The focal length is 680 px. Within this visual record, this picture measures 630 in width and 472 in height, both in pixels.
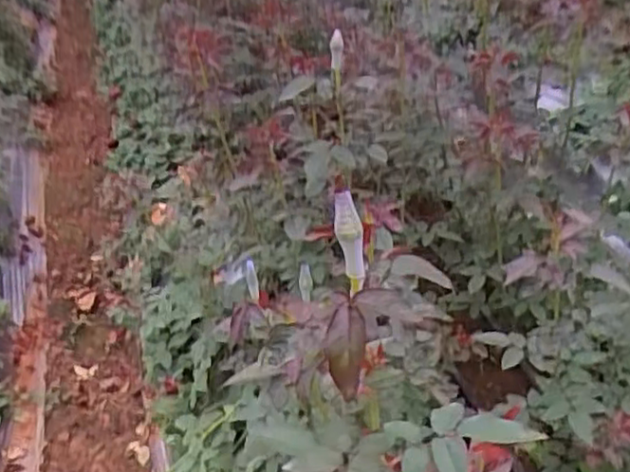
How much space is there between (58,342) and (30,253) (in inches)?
18.47

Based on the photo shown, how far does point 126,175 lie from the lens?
2.705 meters

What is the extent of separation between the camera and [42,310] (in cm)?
238.8

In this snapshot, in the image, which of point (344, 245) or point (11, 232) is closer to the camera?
point (344, 245)

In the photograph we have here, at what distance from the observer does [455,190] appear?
121.5 cm

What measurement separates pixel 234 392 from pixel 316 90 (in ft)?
2.207

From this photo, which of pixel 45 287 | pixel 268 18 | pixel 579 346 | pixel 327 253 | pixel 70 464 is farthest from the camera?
pixel 45 287

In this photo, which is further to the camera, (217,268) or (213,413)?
(217,268)

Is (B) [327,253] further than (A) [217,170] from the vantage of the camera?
No

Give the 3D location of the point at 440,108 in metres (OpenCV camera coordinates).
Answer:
(0.263, -0.267, 1.419)

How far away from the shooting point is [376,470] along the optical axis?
0.484 metres

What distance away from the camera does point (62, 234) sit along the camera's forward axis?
2.677 m

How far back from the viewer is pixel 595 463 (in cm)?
109.7

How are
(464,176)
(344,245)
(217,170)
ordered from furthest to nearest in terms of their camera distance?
1. (217,170)
2. (464,176)
3. (344,245)

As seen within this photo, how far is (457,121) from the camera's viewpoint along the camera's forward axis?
1412 millimetres

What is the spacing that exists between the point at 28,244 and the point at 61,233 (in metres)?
0.141

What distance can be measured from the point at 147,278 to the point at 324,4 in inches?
48.49

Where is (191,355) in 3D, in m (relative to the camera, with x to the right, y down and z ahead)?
(-0.279, 0.271, 1.562)

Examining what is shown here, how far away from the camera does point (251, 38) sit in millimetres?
1781

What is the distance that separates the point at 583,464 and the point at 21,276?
6.623 ft

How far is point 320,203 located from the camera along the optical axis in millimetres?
1213

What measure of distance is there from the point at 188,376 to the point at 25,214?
136.9cm

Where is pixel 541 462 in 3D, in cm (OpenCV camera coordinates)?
(37.8, 38.0, 112.7)
